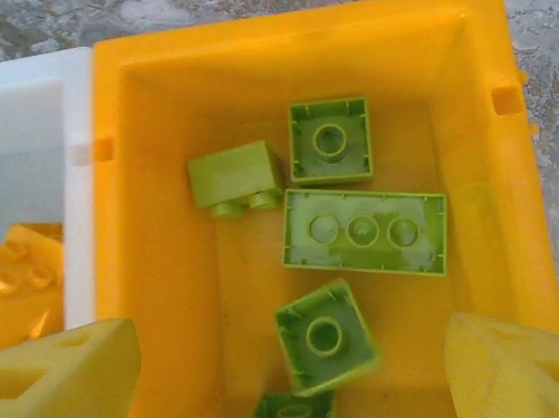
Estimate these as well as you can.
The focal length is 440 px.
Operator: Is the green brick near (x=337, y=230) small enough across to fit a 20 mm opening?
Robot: No.
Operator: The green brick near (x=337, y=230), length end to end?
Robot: It measures roughly 62 mm.
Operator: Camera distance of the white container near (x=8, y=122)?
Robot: About 169 mm from the camera.
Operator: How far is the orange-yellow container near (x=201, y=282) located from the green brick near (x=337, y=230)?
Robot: Close to 58 mm.
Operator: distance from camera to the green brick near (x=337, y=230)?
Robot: That's 172 mm.
